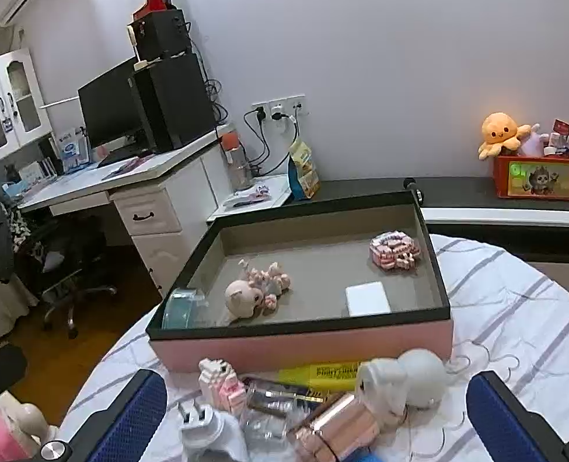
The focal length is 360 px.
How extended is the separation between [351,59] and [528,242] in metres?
0.924

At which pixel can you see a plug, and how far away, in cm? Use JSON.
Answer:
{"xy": [208, 437], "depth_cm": 22.0}

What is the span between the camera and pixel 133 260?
2.292 meters

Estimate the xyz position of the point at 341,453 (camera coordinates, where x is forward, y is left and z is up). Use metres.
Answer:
(0.199, -0.035, -0.144)

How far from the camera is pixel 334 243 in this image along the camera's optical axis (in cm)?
47.6

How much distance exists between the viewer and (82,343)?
163.0cm

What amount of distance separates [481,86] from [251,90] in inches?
36.85

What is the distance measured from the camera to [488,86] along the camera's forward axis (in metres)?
1.105

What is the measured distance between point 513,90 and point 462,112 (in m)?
0.227

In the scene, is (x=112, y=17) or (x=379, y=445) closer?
(x=379, y=445)

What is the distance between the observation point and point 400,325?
263 millimetres

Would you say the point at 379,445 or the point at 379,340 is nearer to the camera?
the point at 379,445

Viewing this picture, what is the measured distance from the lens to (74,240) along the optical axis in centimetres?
175.3

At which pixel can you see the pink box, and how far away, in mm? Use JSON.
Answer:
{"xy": [304, 345], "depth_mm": 289}

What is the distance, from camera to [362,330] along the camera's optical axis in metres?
0.271

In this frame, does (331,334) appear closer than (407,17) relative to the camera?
Yes

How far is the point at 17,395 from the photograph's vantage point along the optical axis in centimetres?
136.7

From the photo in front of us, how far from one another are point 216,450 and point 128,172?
1.240m

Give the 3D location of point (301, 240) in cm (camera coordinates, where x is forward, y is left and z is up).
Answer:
(49.8, -2.3, -1.2)
